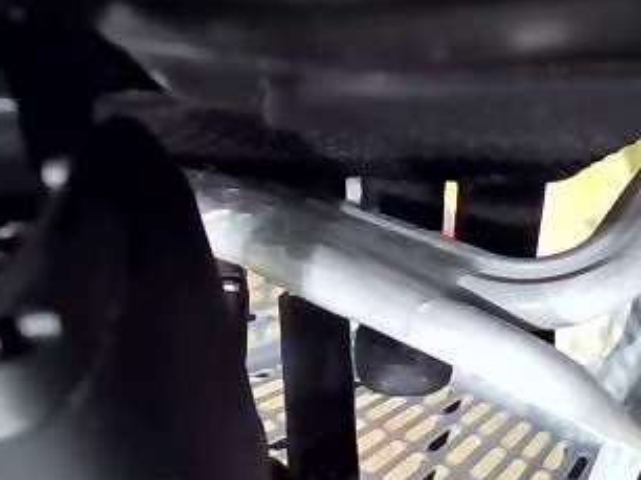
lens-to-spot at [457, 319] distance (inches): 3.5
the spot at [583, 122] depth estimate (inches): 2.3
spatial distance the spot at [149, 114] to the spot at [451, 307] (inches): 2.0
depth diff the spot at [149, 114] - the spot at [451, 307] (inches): -1.2
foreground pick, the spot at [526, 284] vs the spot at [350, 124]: spot at [350, 124]
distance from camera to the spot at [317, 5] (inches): 1.8
